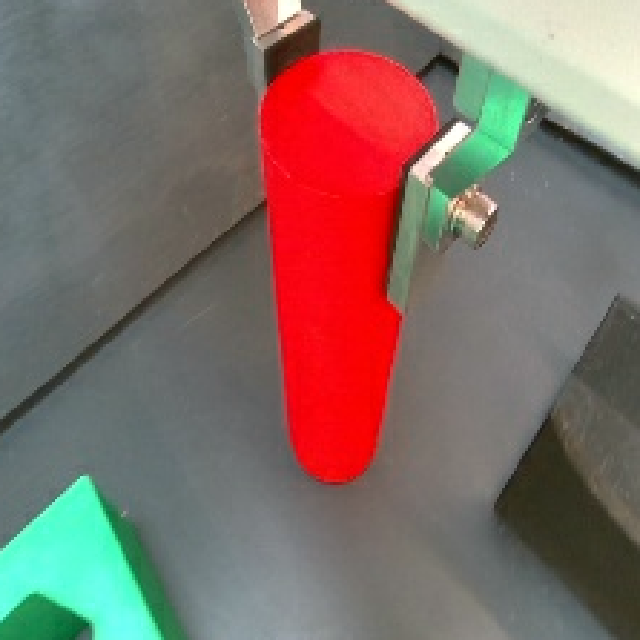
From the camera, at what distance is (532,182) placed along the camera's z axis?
333 mm

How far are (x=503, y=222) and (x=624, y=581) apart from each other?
183 millimetres

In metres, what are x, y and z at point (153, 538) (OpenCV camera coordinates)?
(-0.084, 0.082, 0.226)

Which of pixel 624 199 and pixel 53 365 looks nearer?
pixel 53 365

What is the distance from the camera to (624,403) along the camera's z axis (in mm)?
239

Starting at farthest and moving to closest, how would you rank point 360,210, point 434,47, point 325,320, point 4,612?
point 434,47, point 4,612, point 325,320, point 360,210

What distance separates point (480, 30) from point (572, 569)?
19.8 centimetres

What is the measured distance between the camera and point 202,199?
0.984 ft

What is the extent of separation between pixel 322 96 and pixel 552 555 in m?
0.185

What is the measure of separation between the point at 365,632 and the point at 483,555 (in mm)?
63

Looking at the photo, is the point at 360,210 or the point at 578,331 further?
the point at 578,331

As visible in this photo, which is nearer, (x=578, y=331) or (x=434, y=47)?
(x=578, y=331)

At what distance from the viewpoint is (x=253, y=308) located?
289mm

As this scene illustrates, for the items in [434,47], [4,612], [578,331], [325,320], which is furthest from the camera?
[434,47]

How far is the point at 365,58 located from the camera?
13.8 cm

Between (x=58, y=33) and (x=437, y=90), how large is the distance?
28.9cm

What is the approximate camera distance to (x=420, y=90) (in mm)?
131

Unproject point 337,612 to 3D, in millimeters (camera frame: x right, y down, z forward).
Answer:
(8, 101, 209)

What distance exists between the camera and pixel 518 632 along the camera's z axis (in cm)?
20.3

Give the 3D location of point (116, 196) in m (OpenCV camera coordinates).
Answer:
(-0.125, -0.057, 0.273)

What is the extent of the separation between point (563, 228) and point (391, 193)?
0.824ft

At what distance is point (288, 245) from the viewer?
0.130 meters

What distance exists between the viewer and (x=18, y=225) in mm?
249
